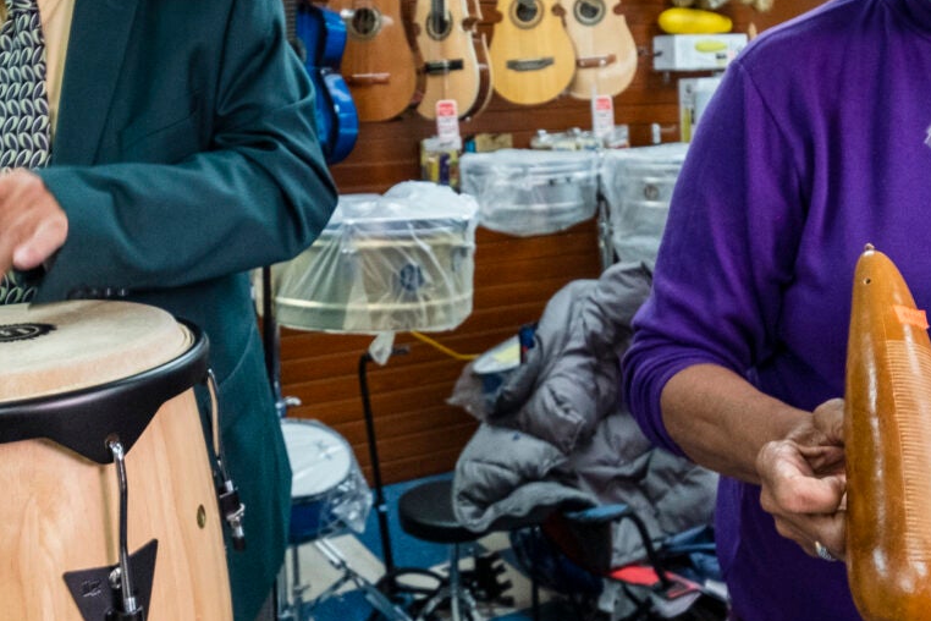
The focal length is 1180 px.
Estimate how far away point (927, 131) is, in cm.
85.9
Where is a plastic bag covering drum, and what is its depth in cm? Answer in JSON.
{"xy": [384, 263], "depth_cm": 196.1}
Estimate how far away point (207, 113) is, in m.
1.077
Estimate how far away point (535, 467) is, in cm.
205.5
